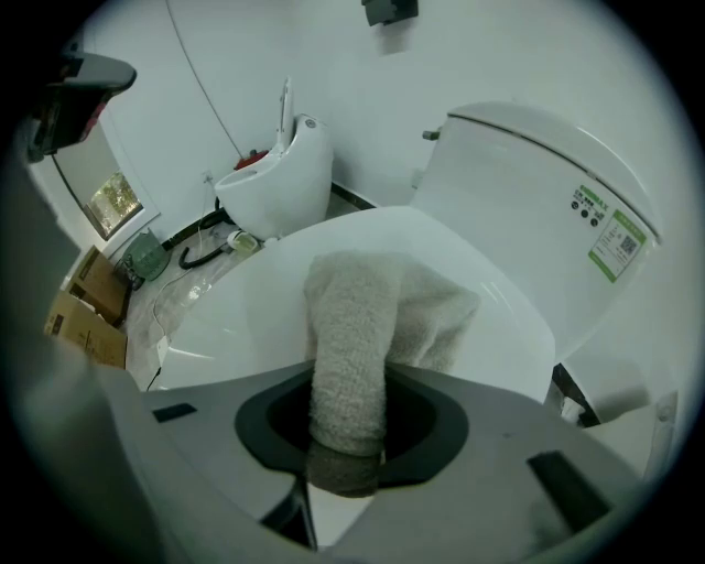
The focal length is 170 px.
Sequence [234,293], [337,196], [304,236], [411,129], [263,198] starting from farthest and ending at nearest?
1. [337,196]
2. [263,198]
3. [411,129]
4. [304,236]
5. [234,293]

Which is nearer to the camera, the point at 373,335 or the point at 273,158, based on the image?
the point at 373,335

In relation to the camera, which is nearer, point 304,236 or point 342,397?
point 342,397

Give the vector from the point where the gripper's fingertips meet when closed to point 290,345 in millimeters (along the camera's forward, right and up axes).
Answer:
(55, -58, -22)

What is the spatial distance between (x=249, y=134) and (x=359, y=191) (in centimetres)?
105.9

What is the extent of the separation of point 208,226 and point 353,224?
4.739 ft

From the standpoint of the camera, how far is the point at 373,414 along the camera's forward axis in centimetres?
6.7

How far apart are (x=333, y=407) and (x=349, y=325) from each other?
43mm

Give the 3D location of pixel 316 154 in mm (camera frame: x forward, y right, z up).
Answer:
(681, -169, 576)

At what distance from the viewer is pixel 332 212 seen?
3.708 ft

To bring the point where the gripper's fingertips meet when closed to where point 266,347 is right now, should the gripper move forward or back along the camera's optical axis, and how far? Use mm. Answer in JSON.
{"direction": "forward", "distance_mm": 53}

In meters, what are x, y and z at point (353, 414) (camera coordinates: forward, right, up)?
(0.065, 0.000, -0.067)

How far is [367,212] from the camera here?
24.9 centimetres

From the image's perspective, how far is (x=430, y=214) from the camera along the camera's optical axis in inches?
11.61

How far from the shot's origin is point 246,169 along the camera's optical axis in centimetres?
81.8

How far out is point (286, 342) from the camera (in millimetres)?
163

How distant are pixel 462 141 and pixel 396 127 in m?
0.550

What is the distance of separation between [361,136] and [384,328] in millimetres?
1009

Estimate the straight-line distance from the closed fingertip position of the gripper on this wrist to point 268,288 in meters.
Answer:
0.135

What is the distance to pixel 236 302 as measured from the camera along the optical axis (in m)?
0.182

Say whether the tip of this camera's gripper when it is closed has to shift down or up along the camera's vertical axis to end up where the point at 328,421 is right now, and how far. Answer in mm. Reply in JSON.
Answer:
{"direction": "down", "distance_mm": 18}

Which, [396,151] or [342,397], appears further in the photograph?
[396,151]

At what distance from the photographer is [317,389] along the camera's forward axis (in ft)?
0.238

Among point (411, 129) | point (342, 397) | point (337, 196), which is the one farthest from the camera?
point (337, 196)

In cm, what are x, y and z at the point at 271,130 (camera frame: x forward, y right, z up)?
(103.4, -67.2, 120.7)

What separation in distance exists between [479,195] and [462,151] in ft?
0.257

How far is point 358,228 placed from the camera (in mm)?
234
